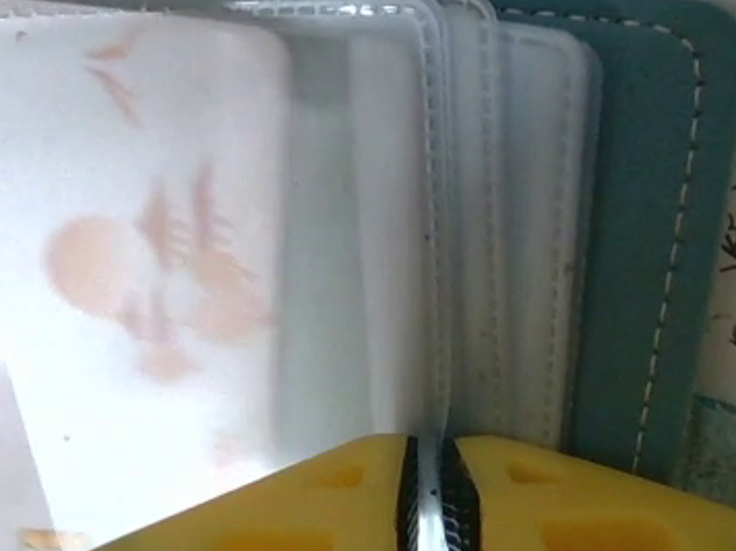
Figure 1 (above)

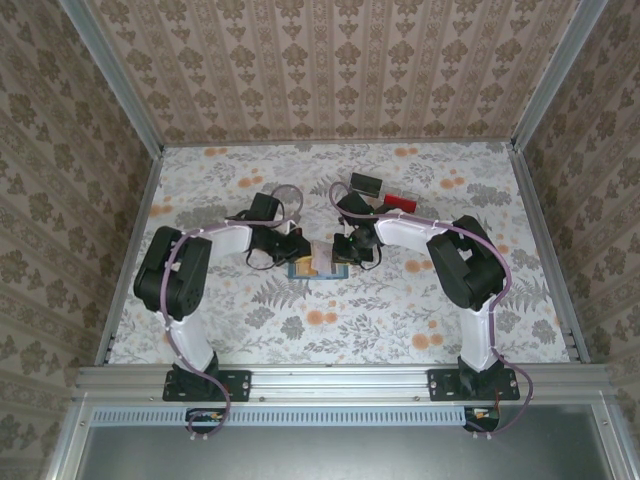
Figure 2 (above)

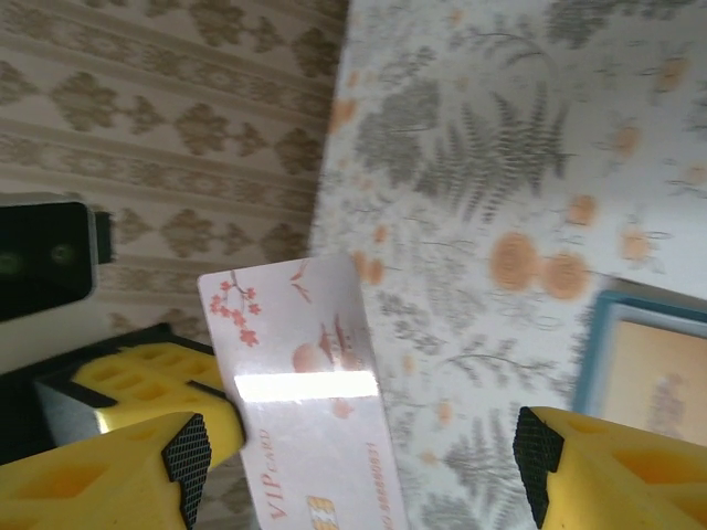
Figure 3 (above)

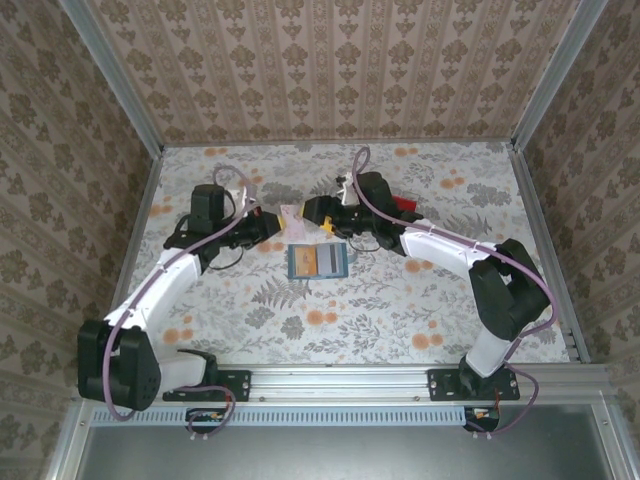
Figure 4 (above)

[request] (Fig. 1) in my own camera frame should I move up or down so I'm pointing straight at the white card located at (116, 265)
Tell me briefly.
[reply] Direction: up.
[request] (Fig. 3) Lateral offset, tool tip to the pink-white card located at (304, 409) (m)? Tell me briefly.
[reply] Probably 0.015 m to the left.
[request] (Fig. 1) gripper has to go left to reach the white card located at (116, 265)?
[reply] Yes.
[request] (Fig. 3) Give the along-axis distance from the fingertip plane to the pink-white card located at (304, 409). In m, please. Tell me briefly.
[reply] 0.021 m or so.
